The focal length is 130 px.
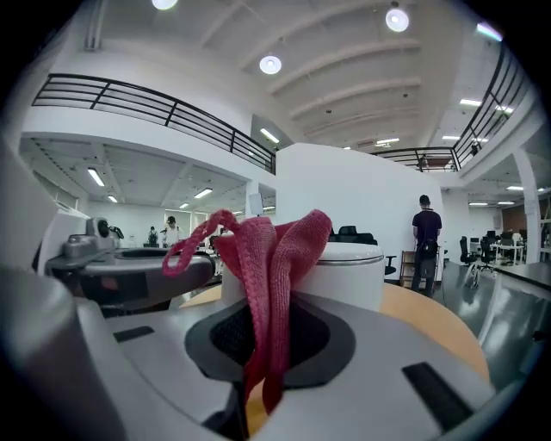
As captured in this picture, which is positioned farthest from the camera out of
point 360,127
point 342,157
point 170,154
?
point 360,127

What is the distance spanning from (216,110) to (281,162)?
2.347 meters

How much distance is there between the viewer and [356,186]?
259.4 cm

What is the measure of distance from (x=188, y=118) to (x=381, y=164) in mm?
4394

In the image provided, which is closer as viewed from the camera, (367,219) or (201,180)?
(367,219)

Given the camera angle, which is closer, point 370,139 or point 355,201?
point 355,201

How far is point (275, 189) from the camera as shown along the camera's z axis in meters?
3.902

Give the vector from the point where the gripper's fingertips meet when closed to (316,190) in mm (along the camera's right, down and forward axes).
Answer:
(1119, -904, 3040)

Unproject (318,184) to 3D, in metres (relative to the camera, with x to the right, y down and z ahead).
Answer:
(1.157, -1.004, 3.123)

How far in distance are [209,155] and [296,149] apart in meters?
2.438

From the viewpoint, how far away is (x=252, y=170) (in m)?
3.250

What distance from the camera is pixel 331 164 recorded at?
2.939 m

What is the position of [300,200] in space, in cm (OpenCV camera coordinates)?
(76.0, -64.4, 339.0)

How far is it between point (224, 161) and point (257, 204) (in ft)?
4.171

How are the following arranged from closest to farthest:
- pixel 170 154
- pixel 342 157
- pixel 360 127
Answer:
pixel 170 154 < pixel 342 157 < pixel 360 127

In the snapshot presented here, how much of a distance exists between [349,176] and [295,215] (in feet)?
5.475

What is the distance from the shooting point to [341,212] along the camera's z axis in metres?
2.786

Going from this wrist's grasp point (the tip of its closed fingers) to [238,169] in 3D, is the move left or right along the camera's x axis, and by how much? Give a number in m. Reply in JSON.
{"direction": "left", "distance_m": 0.788}

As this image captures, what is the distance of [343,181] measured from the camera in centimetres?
276.4

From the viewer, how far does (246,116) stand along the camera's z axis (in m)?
3.360

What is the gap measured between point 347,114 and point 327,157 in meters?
4.148

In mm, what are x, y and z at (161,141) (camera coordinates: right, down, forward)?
(-1954, -1465, 1662)

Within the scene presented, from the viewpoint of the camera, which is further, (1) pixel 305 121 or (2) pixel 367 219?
(1) pixel 305 121

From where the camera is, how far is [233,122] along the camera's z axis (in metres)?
3.048

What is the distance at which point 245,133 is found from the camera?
3.376m

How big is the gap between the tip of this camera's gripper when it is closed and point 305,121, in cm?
740.8
